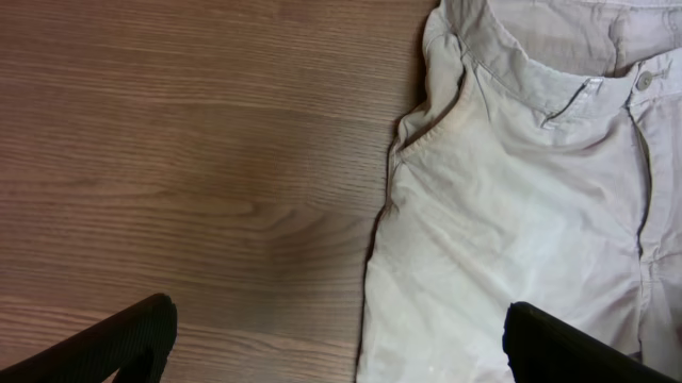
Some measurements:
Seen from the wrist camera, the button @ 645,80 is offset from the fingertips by 11.5in right.
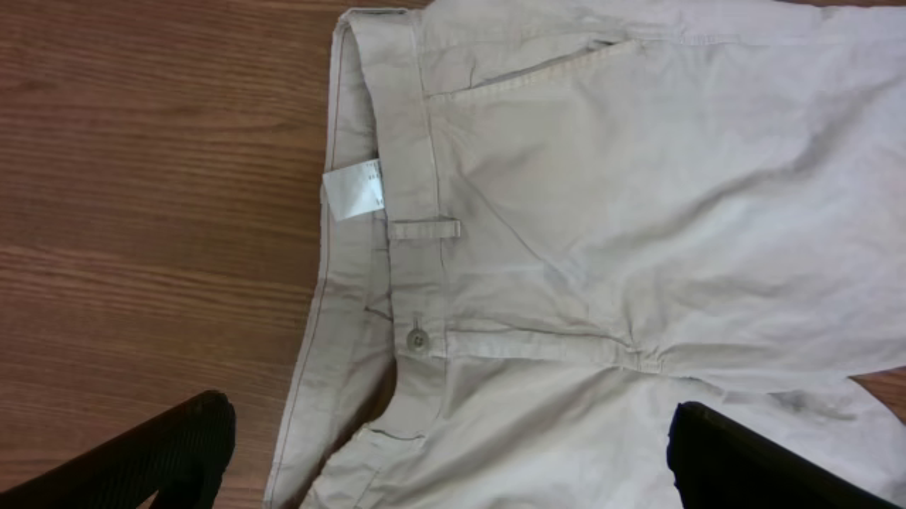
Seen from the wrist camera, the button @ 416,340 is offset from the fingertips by 1.2in left.
